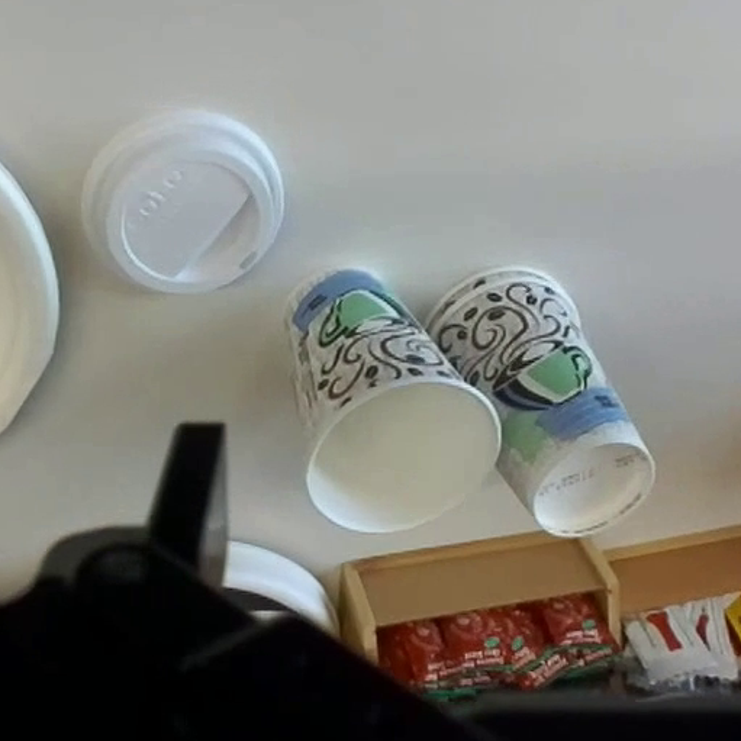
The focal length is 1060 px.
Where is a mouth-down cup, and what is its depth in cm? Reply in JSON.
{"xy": [534, 363], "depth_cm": 50.5}
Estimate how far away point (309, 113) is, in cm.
47.6
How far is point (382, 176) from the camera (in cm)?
50.3
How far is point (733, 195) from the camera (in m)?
0.559
